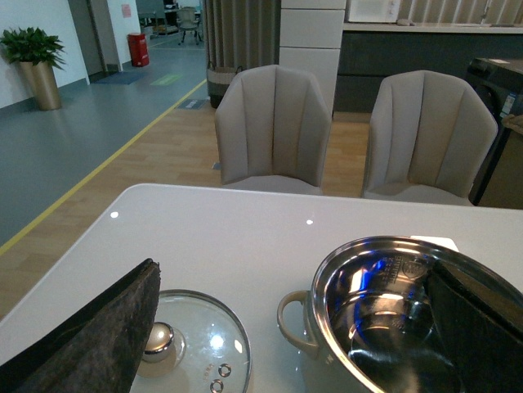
Compute the lateral displacement of the pot at (371, 339) from the center of the fingertips. Report lengths in inches. Just the number. Count right as positive.
5.3
How far forward must the end effector still travel before its fingertips draw level with the pot at (371, 339)? Report lengths in inches. Just the number.
7.8
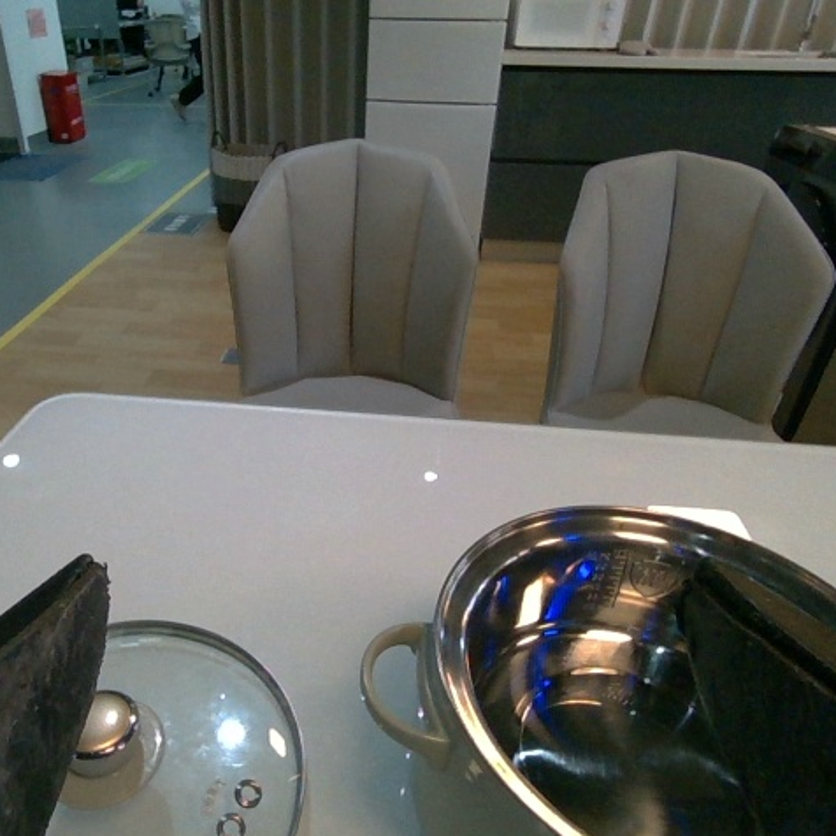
Compute the lateral displacement of the pot at (562, 727) from the center of the fingertips. Report lengths in inches. Just the number. Count right as positive.
5.3
How far forward must the end effector still travel before its fingertips draw level with the pot at (562, 727)? Report lengths in inches. Just the number.
7.8
